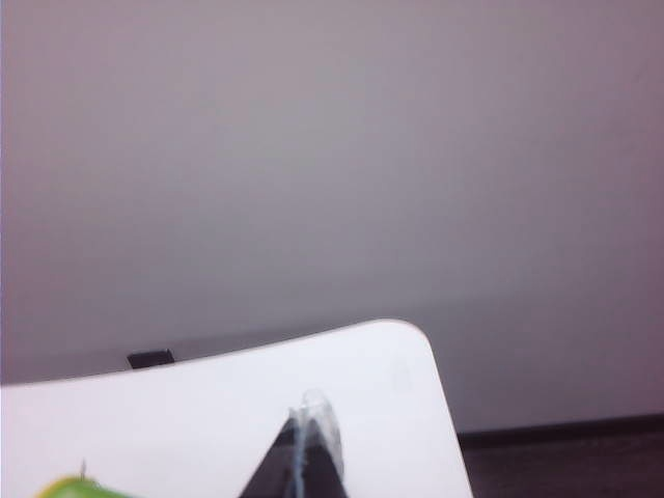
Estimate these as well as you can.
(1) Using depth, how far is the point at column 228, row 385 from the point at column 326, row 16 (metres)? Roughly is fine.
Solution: 0.48 m
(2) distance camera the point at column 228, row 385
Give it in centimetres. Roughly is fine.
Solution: 47 cm
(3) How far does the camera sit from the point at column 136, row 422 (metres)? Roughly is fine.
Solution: 0.45 m
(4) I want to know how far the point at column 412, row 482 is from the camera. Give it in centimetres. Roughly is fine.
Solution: 36 cm
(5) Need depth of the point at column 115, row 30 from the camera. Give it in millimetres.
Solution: 634 mm
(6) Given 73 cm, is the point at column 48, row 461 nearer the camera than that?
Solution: yes
